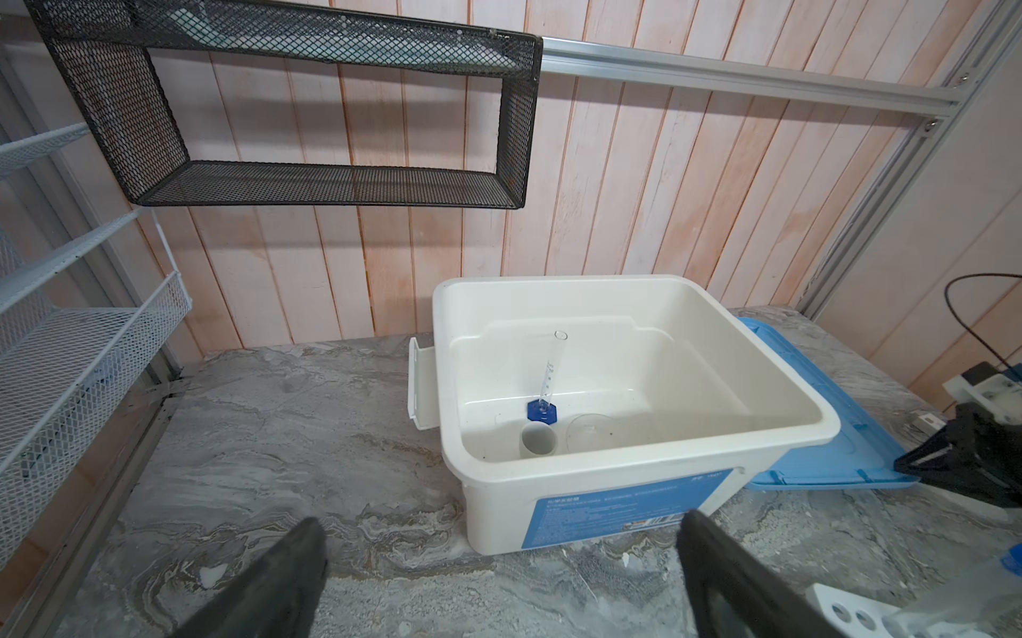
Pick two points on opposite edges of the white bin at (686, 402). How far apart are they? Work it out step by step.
Real span: about 34.5 cm
Edge pixels: (417, 426), (787, 365)
Span in pixels = sqrt((787 - 417)^2 + (426 - 365)^2) = 375 px
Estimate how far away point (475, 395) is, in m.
0.483
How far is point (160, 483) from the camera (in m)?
0.377
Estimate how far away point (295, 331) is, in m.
0.543
